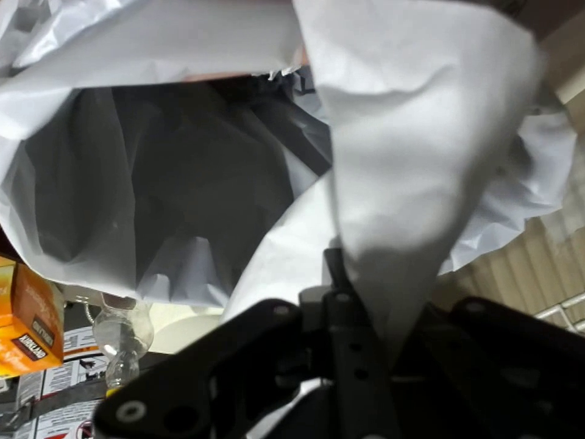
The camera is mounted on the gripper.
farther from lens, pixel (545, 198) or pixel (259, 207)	Pixel (259, 207).
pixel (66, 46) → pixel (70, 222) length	10.4 centimetres.
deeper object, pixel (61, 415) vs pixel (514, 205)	Pixel (61, 415).
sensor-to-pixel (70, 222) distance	22.3 centimetres.
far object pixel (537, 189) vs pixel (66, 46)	Pixel (537, 189).
